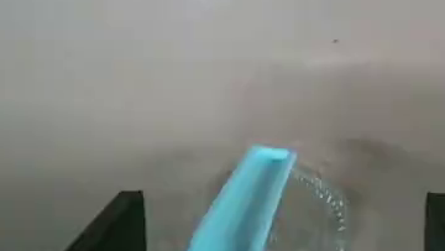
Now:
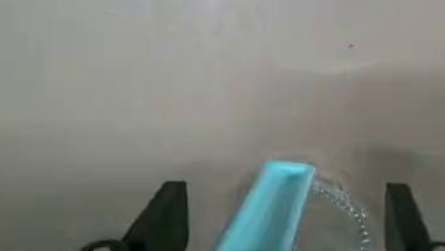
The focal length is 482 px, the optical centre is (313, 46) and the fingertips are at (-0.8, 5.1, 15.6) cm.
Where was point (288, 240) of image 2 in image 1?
[266, 226]
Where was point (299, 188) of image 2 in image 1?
[280, 174]
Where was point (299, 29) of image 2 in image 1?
[288, 23]
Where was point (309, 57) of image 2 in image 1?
[296, 51]
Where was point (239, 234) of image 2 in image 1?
[217, 219]
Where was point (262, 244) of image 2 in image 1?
[240, 231]
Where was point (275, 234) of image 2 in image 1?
[253, 220]
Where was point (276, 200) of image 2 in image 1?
[257, 185]
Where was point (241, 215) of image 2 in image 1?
[221, 199]
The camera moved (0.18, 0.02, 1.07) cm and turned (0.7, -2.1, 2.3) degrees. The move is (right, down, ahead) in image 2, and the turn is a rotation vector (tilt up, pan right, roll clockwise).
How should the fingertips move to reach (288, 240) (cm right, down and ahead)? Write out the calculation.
Same point in image 1: (266, 226)
Lens distortion: small
Without the rotation = (266, 226) rotated by (-0.7, 2.1, -2.3) degrees = (291, 234)
Parallax in y = 234 − 240 = -6 px, too small to triangulate
Depth ≈ 16.6 cm
Right of the camera = (x − centre x) × depth ÷ focal length = (288 − 313) × 16.6 ÷ 482 = -0.9 cm
Down from the camera = (y − centre y) × depth ÷ focal length = (240 − 46) × 16.6 ÷ 482 = 6.7 cm
From the fingertips = (right, down, depth) − fingertips = (-0.9, 6.7, 16.6) − (-0.8, 5.1, 15.6) = (-0.1, 1.6, 1.0) cm
Would the fingertips close on that exact spot? maybe
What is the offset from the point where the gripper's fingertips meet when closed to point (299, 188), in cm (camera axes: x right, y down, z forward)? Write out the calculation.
Same point in image 1: (280, 174)
Lens distortion: small
Without the rotation = (280, 174) rotated by (-0.7, 2.1, -2.3) degrees = (303, 181)
Parallax in y = 181 − 188 = -7 px, too small to triangulate
Depth ≈ 19.4 cm
Right of the camera = (x − centre x) × depth ÷ focal length = (299 − 313) × 19.4 ÷ 482 = -0.6 cm
Down from the camera = (y − centre y) × depth ÷ focal length = (188 − 46) × 19.4 ÷ 482 = 5.7 cm
From the fingertips = (right, down, depth) − fingertips = (-0.6, 5.7, 19.4) − (-0.8, 5.1, 15.6) = (0.2, 0.6, 3.8) cm
Would the fingertips close on that exact spot? no
